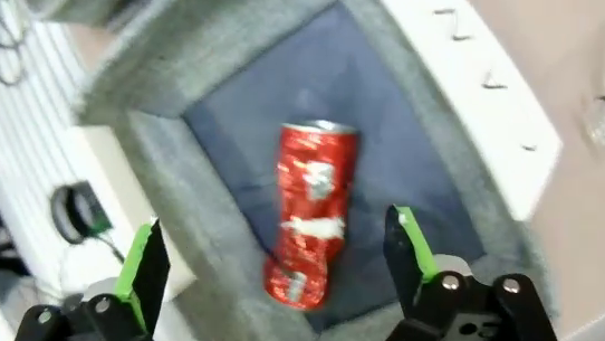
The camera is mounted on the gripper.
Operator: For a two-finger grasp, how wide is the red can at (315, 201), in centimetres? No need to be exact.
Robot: 5 cm
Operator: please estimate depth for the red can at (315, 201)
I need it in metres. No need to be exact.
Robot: 0.26 m
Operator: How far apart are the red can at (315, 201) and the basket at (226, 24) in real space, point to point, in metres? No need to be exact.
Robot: 0.14 m
